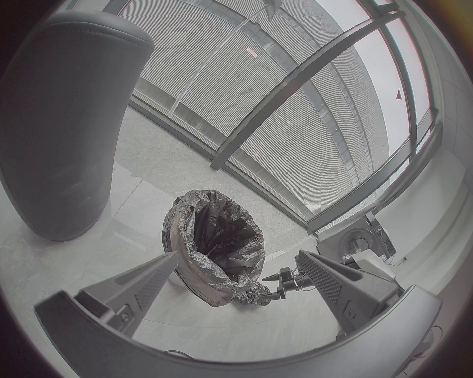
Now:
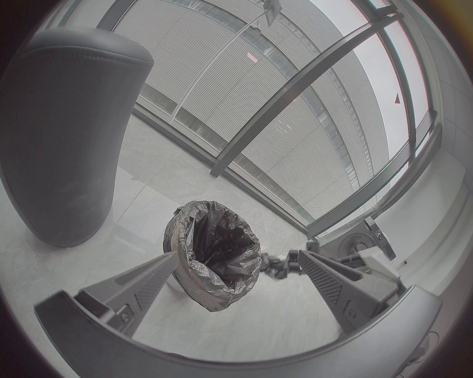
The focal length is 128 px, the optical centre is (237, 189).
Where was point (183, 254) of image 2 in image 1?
[184, 245]
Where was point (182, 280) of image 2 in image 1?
[182, 273]
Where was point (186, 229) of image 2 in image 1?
[186, 218]
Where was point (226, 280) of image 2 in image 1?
[229, 273]
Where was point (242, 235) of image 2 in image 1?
[244, 227]
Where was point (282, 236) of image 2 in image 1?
[283, 230]
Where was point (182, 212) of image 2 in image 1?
[182, 201]
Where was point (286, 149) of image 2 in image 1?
[288, 142]
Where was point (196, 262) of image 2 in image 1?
[197, 253]
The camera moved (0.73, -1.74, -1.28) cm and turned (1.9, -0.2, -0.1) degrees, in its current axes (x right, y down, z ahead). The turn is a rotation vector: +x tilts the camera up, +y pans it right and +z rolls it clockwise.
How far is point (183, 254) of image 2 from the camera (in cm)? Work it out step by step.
Same point in image 1: (184, 245)
Lens distortion: too large to triangulate
Estimated depth ≈ 19.7 cm
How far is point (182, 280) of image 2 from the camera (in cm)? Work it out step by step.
Same point in image 1: (182, 273)
Lens distortion: too large to triangulate
Estimated depth ≈ 19.4 cm
